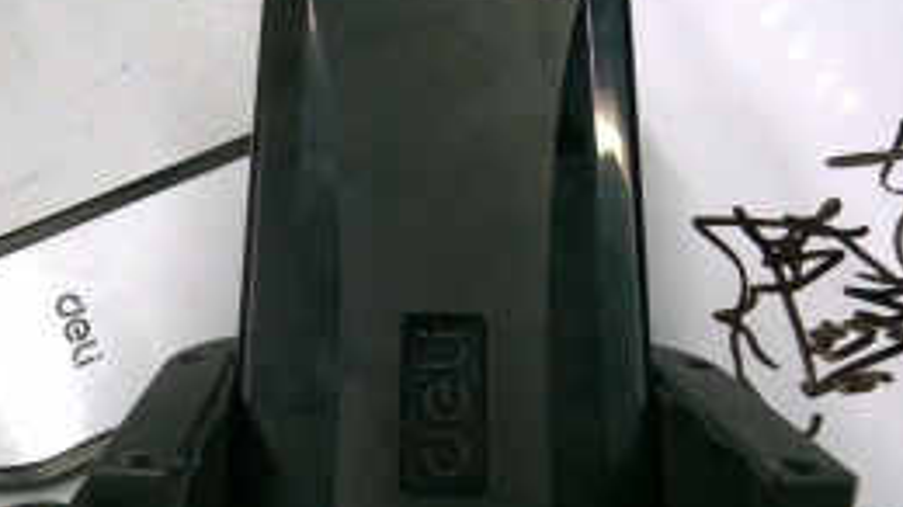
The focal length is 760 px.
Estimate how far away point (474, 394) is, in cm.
7.6
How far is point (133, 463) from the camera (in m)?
0.064
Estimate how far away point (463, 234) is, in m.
0.080
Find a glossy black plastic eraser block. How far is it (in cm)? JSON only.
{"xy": [439, 338], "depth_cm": 7.7}
